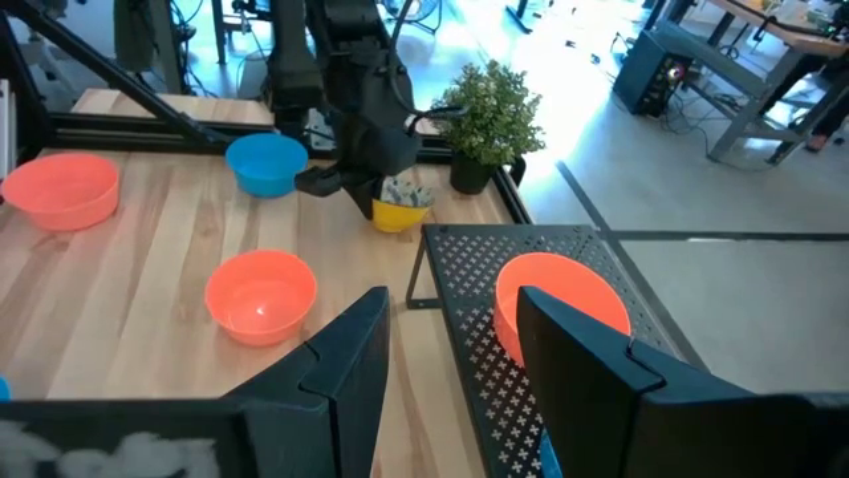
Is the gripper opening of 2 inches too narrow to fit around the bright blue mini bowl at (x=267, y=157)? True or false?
true
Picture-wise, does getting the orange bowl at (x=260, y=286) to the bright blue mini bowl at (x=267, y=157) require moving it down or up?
up
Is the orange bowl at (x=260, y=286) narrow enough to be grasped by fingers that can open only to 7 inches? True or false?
true
